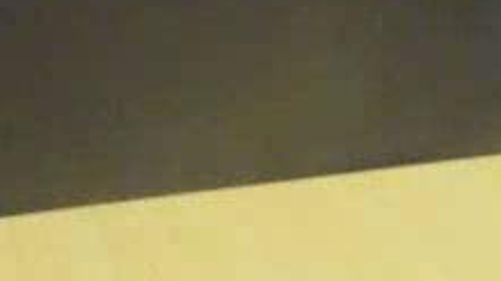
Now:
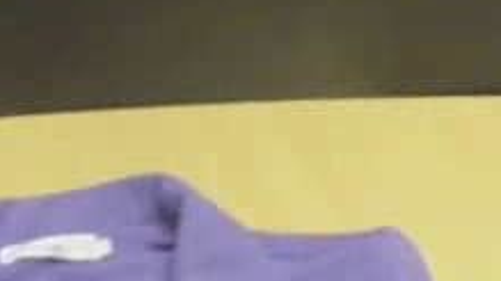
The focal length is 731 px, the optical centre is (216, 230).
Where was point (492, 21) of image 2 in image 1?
[356, 82]
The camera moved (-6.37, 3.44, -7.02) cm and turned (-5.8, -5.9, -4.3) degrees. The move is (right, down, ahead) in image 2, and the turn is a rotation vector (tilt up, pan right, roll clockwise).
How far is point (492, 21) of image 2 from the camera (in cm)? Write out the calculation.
Same point in image 1: (356, 82)
Lens distortion: too large to triangulate
Depth ~ 52.8 cm
